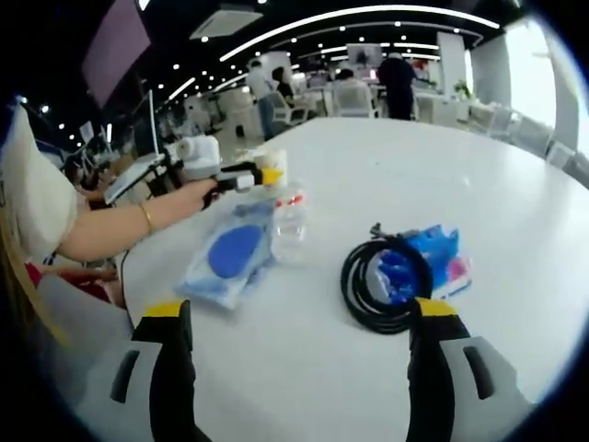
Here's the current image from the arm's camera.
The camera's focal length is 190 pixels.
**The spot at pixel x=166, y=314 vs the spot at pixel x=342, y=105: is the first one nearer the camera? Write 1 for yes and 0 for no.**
1

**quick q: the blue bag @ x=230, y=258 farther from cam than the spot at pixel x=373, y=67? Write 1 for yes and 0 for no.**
0

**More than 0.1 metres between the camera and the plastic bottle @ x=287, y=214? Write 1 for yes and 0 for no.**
1

